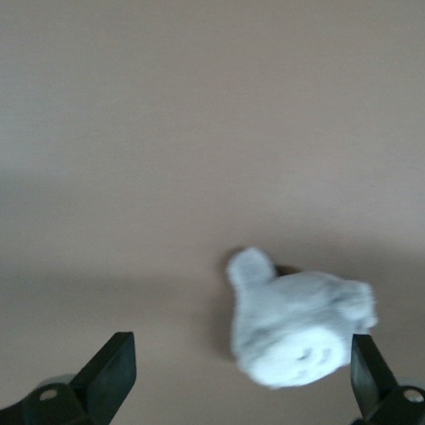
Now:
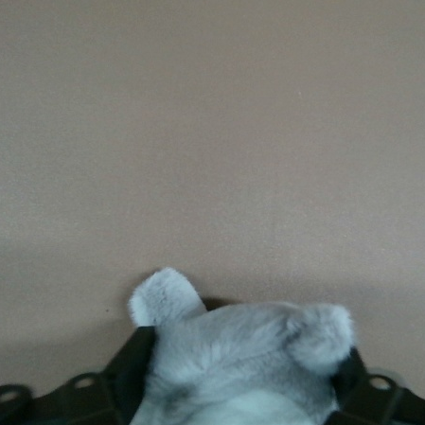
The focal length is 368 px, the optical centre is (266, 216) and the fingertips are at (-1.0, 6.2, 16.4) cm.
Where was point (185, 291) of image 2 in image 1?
[266, 263]
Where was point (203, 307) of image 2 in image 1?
[276, 272]
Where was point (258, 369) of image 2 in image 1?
[315, 317]
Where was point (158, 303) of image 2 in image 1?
[248, 273]
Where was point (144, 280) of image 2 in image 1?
[236, 255]
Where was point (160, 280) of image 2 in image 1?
[248, 257]
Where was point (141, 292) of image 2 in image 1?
[235, 264]
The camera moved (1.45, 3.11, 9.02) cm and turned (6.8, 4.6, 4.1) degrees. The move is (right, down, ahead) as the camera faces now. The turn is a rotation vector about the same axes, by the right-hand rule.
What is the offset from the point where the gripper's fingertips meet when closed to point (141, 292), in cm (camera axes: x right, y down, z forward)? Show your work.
Same point in image 1: (235, 264)
Lens distortion: small
Without the rotation = (235, 264) rotated by (-6.8, -4.6, -4.1) degrees = (209, 313)
Disparity in x = 209 - 141 = 68 px
Pixels from centre = 209 - 266 = -57 px
Depth = (focal length * move right - pixels from centre * move ahead) / disparity = (368 * 1.45 - (-57) * 9.02) / 68 = (533.6 - (-514.14)) / 68 = 1047.74 / 68 = 15.4 cm
Right of the camera = (x - centre x) * depth / focal length = (141 - 266) * 15.4 / 368 = -5.2 cm
Down from the camera = (y - centre y) * depth / focal length = (292 - 216) * 15.4 / 368 = 3.2 cm
Offset = (right, down, depth) - fingertips = (-5.2, 3.2, 15.4) - (-1.0, 6.2, 16.4) = (-4.2, -3.0, -1.0) cm
Would closing now pinch that exact spot? no
